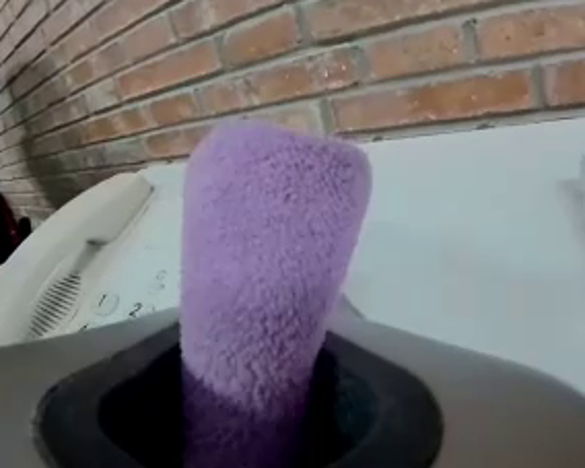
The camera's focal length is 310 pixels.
**Quick check: how far is pixel 126,308 from pixel 301,345? (Unit: mm) Number only.**
117

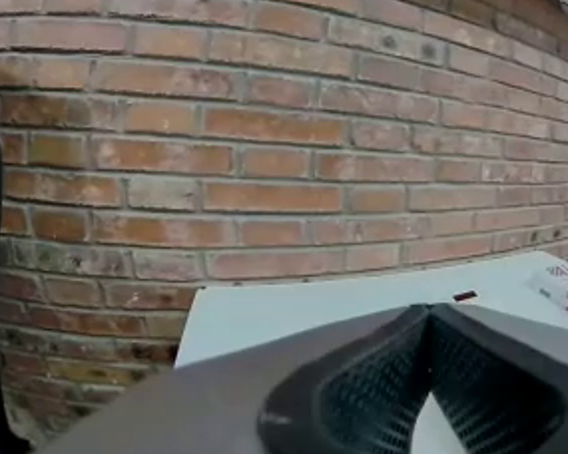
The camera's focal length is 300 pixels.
**Quick check: how far is pixel 511,38 from pixel 567,285? (Unit: mm) Number only.**
560

